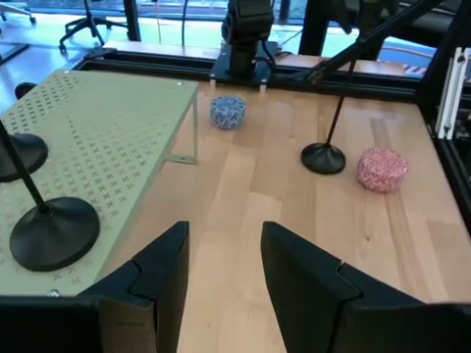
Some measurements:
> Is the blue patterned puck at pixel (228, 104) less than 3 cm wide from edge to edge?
No
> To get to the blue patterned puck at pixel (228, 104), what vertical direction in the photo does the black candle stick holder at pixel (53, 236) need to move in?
Up
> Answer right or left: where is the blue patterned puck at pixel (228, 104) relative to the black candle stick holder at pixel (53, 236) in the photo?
Right
